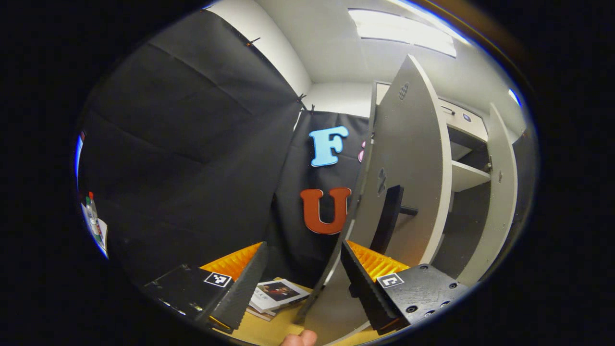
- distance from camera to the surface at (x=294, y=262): 85.9 cm
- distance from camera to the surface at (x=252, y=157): 75.2 cm
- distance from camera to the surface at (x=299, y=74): 151.7 cm
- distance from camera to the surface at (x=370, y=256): 10.8 cm
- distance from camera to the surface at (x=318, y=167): 94.6 cm
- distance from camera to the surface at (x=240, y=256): 10.6 cm
